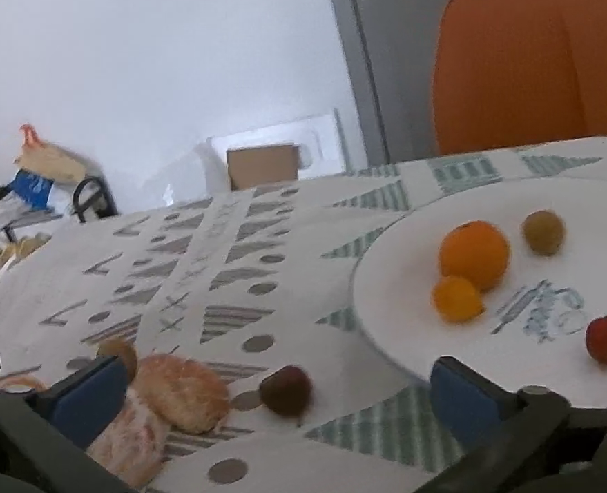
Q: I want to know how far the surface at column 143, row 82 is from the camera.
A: 171.1 centimetres
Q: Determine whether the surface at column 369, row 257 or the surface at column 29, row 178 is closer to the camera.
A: The surface at column 369, row 257
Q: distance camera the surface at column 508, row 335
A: 24.4 centimetres
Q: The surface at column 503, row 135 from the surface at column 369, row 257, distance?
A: 46.3 centimetres
